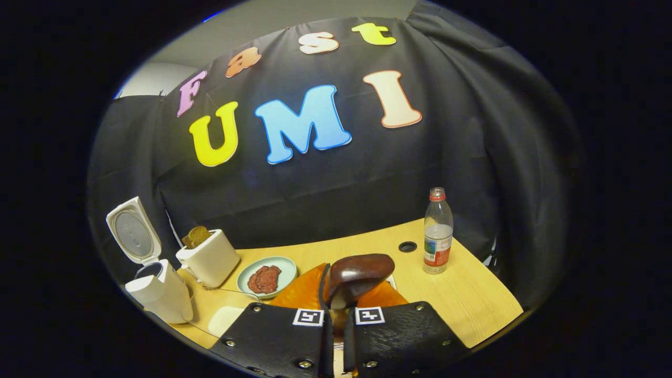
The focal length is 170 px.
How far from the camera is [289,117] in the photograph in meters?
0.57

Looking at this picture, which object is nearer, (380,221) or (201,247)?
(201,247)

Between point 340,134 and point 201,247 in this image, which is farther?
point 340,134

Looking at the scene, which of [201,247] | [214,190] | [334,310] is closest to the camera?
[334,310]

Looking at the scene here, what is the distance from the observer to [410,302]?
0.26 m

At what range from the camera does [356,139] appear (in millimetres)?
580

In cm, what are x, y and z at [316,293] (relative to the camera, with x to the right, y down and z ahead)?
(-1.3, 7.3, 8.9)

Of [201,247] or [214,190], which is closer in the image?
[201,247]

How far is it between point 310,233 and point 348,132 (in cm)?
47.0

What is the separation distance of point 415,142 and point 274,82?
2.155 ft

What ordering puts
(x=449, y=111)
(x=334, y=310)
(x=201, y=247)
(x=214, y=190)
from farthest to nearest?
(x=214, y=190) > (x=449, y=111) > (x=201, y=247) > (x=334, y=310)

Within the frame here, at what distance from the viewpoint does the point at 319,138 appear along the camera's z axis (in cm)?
58.4

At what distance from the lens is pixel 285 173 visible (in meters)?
0.61

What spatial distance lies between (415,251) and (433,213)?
20.5 cm

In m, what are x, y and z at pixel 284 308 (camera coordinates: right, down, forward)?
(-0.027, 0.068, 0.065)

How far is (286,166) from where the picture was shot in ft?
2.00

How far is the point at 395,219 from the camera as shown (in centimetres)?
63.9

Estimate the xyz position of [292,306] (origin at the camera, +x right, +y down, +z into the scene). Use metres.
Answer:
(-0.026, 0.075, 0.074)

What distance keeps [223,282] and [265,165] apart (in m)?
0.53

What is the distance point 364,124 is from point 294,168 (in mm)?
322

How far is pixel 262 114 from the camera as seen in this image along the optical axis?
22.43 inches

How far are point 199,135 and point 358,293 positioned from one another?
0.95 meters

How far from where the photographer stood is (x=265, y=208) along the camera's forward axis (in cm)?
64.7
